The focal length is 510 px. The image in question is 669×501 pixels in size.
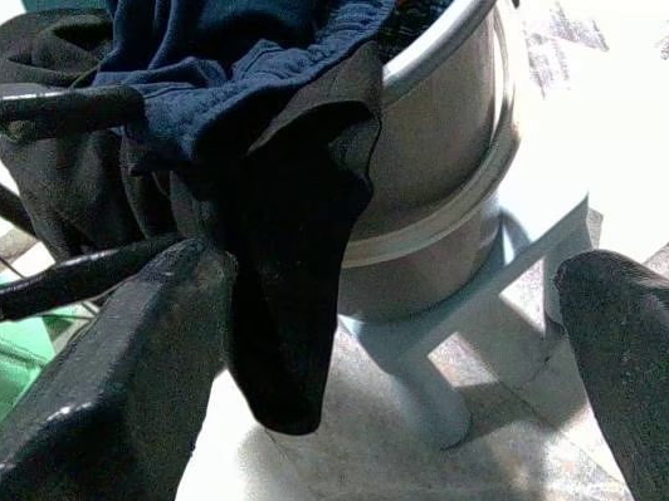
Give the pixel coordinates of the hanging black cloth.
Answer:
[289,249]

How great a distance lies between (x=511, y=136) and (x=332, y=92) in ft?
0.715

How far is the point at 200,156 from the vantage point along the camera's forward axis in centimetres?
20.4

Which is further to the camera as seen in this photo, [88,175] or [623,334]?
[88,175]

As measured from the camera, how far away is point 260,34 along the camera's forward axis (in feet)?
0.875

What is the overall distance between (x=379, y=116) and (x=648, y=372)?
16.1 centimetres

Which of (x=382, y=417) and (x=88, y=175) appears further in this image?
(x=382, y=417)

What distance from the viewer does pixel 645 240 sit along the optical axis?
702 millimetres

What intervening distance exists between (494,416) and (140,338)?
2.210 ft

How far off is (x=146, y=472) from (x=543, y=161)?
51.4 centimetres

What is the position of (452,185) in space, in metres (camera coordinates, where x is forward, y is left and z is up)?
(0.349, -0.081, 0.045)

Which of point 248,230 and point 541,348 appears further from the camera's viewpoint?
point 541,348

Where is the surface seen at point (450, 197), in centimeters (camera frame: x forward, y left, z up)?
(35.1, -8.0, 3.6)

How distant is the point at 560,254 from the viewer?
54.4cm

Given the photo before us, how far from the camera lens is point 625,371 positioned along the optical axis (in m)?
0.077

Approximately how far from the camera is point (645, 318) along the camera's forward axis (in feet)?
0.233

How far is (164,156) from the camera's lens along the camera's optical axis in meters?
0.216

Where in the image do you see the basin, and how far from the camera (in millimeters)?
(448, 147), 318 millimeters

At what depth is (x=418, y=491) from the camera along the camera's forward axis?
2.162 feet
